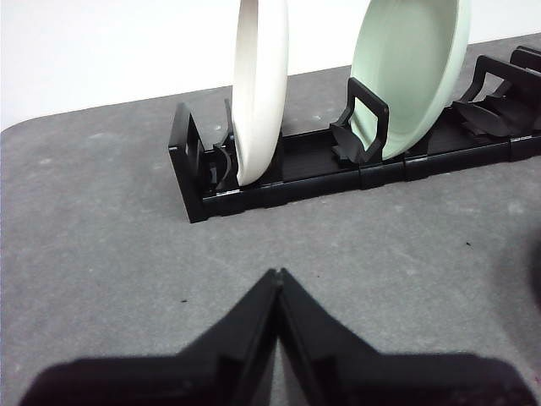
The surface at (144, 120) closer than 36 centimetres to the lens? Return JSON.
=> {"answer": false}
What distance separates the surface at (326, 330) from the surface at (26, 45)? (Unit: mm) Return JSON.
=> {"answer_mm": 755}
